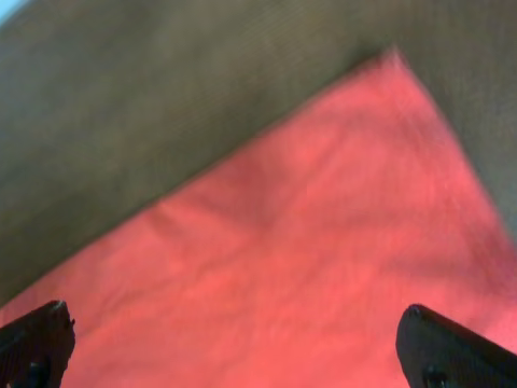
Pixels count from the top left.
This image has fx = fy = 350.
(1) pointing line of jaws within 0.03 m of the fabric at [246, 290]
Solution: No
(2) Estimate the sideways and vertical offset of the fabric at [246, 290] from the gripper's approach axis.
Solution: 0.006 m right, then 0.064 m down
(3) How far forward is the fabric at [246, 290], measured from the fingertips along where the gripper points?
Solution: 0.089 m
